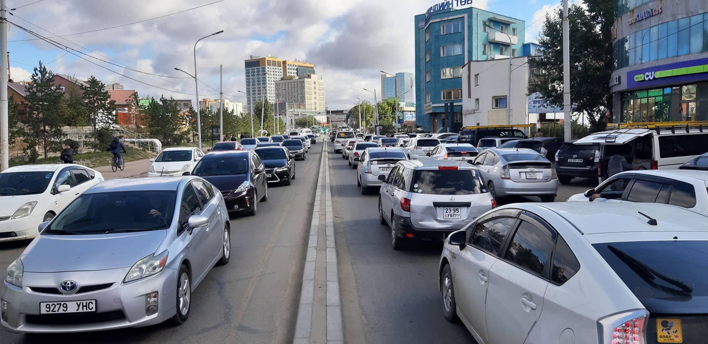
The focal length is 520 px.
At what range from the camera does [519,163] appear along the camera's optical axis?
13.5 metres

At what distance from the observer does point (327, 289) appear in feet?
21.8

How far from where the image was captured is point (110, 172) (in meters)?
27.8

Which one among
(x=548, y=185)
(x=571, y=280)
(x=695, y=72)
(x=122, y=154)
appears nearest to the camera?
(x=571, y=280)

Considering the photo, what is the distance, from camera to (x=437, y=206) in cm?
834

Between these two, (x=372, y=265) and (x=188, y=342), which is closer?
(x=188, y=342)

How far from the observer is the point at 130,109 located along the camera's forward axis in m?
58.8

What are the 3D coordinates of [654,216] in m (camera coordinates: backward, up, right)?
(-3.69, -0.31, 2.11)

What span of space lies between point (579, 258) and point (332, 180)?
1912 cm

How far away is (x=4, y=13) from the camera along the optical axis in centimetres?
1650

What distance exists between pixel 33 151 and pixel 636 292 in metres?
30.1

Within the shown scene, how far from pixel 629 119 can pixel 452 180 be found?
28.7 metres

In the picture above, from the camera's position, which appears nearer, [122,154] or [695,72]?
[695,72]

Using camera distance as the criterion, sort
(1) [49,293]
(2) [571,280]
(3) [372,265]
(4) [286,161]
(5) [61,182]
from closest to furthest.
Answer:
(2) [571,280]
(1) [49,293]
(3) [372,265]
(5) [61,182]
(4) [286,161]

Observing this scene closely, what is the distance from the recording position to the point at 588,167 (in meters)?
17.0

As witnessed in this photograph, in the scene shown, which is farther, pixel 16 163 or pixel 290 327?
pixel 16 163

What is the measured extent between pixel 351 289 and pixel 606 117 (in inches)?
1344

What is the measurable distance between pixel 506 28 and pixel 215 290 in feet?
240

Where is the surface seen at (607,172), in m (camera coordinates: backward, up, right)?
(-14.95, -0.02, 7.23)

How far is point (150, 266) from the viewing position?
515 cm

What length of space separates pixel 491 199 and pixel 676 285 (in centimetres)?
561

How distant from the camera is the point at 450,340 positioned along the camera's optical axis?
16.7ft

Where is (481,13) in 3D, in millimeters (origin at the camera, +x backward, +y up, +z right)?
(-68438, 20698, 16572)
